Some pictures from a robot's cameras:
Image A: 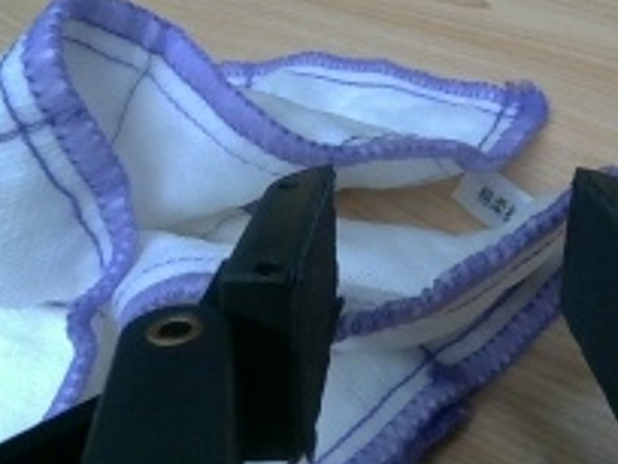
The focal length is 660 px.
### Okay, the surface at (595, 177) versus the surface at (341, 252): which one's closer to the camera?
The surface at (595, 177).

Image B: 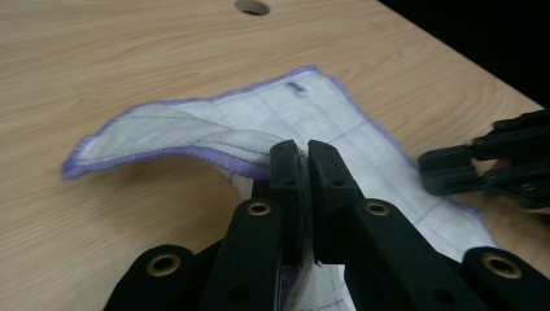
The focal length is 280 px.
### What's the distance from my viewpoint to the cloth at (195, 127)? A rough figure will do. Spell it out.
Sixteen centimetres.

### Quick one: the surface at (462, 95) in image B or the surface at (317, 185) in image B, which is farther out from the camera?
The surface at (462, 95) in image B.

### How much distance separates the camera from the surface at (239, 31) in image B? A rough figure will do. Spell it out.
Thirty-five centimetres.

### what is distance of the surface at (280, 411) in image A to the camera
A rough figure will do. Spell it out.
Eight centimetres.

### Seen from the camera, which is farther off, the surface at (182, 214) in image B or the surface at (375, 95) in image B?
The surface at (375, 95) in image B.

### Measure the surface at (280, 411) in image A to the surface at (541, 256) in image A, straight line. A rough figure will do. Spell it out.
Eight centimetres.

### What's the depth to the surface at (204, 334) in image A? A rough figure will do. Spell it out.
Seven centimetres.

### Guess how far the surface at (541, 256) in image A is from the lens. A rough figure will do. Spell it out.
Fourteen centimetres.

